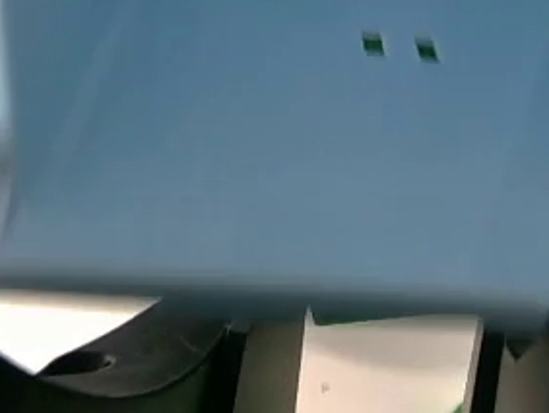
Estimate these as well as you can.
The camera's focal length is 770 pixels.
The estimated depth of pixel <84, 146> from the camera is 7.5 centimetres.
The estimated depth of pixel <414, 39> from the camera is 10.0 centimetres.
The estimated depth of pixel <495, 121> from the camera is 8.7 centimetres.
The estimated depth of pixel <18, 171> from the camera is 6.5 centimetres.
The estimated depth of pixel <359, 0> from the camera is 10.5 centimetres.
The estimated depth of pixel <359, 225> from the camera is 7.2 centimetres.
